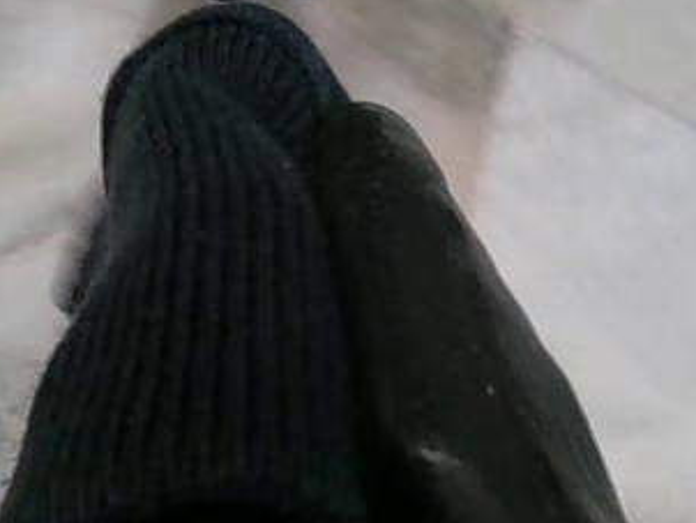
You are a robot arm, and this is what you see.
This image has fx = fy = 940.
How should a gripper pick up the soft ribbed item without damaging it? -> Grasp a fold of the fabric gently and lift slowly so the knit isn't snagged or stretched.
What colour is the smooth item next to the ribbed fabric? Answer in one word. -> Black
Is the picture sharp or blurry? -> The picture is rather blurry, with little fine detail visible.
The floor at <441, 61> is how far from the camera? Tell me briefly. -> Around 819 millimetres.
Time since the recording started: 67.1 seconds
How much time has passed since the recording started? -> 67.1 seconds have passed since the recording started.
